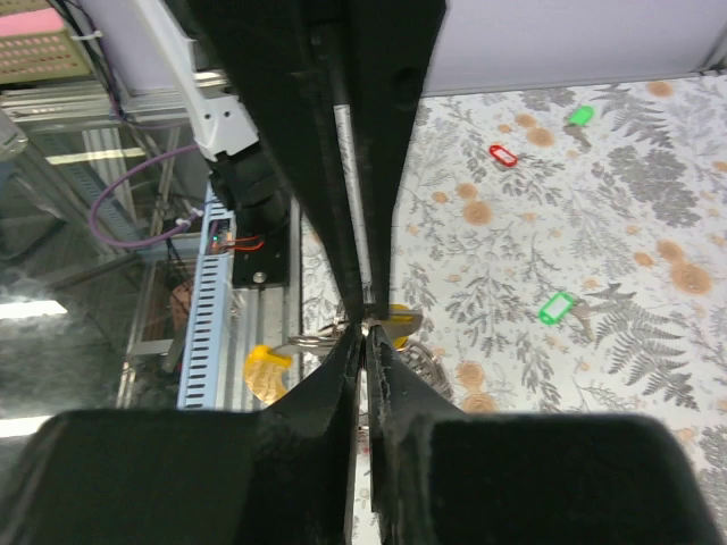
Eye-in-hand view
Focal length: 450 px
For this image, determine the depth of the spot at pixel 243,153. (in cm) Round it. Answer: 45 centimeters.
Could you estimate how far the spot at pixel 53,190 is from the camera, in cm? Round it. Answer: 64 centimeters.
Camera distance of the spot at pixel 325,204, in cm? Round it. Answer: 12 centimeters.
